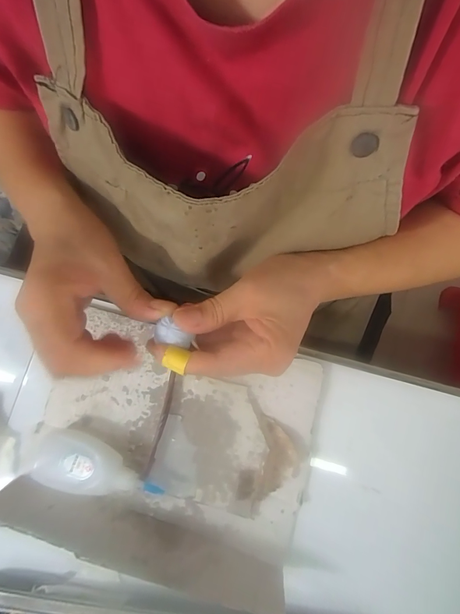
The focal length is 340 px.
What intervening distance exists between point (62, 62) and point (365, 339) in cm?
40.2

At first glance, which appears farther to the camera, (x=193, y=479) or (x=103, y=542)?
(x=193, y=479)

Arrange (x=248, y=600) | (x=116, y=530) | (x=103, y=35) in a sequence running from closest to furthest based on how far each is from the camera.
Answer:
(x=103, y=35), (x=248, y=600), (x=116, y=530)

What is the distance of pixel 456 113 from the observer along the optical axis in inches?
6.47

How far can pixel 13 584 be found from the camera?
0.933ft

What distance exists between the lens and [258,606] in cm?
24.0

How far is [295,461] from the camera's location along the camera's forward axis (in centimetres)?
28.5

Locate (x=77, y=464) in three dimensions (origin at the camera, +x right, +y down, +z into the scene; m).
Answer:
(-0.120, 0.125, 0.273)

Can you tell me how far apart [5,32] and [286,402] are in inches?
12.04

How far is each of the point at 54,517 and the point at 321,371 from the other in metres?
0.24

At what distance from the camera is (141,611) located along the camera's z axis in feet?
0.87

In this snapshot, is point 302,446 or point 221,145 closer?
point 221,145

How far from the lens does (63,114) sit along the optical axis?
212 mm

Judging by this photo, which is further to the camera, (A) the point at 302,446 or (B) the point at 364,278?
(A) the point at 302,446

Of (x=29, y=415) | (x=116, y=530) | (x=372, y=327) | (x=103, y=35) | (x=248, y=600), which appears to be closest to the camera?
(x=103, y=35)

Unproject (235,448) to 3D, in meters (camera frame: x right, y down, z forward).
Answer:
(0.005, 0.119, 0.291)

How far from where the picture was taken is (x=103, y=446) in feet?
0.92

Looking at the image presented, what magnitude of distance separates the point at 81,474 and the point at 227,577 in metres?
0.13

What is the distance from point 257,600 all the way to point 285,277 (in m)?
0.23

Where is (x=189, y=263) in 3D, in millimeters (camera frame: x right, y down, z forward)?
(-28, -30, 235)

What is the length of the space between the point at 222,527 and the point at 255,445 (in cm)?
7.0

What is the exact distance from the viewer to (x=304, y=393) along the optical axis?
0.971 ft

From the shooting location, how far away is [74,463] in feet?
0.90
